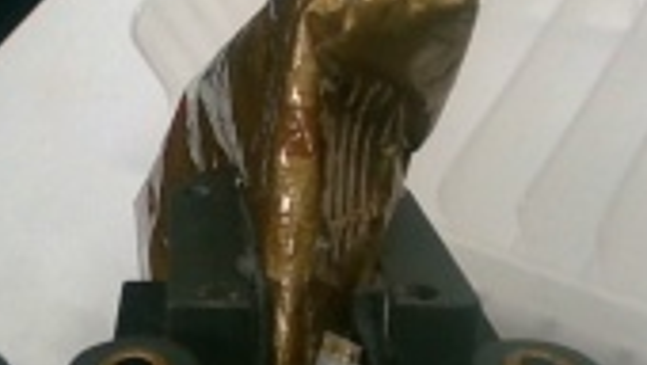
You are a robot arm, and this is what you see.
the packet located at (340, 134) distance from viewpoint: 86 mm.
camera-nearest of the spot at pixel (584, 150) and the spot at pixel (317, 249): The spot at pixel (317, 249).
the spot at pixel (614, 172) observed depth: 311 mm.
